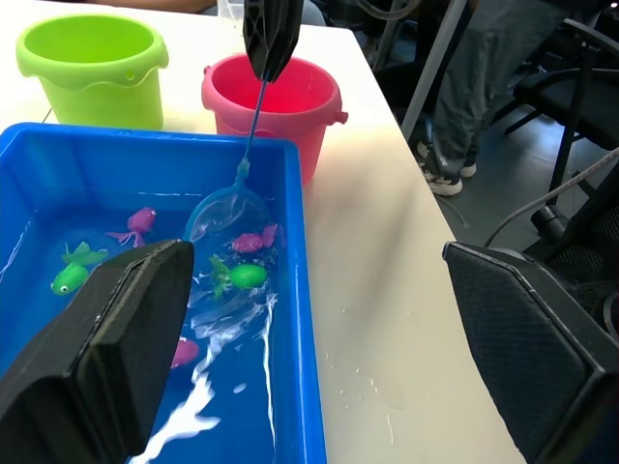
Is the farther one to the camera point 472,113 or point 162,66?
point 472,113

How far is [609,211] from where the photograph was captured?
0.408 m

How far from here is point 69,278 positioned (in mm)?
225

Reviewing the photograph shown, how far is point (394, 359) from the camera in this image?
0.235 meters

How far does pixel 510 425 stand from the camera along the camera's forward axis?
0.073 meters

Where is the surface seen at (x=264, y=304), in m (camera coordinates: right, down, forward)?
(-0.026, 0.043, 0.232)

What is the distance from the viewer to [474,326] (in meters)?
0.086

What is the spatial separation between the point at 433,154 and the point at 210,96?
125.0cm

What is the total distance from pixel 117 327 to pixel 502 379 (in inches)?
2.82

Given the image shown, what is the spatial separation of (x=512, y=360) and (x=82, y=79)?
31.9 centimetres

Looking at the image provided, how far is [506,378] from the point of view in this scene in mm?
73

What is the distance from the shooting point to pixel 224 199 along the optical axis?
0.241 meters

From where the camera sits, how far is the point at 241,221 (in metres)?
0.251

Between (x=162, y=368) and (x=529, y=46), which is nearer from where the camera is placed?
(x=162, y=368)

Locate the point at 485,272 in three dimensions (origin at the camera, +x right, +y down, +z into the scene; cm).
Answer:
(3.9, 0.8, 8.1)

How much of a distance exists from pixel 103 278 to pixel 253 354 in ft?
0.509

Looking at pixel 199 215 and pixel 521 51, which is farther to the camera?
pixel 521 51
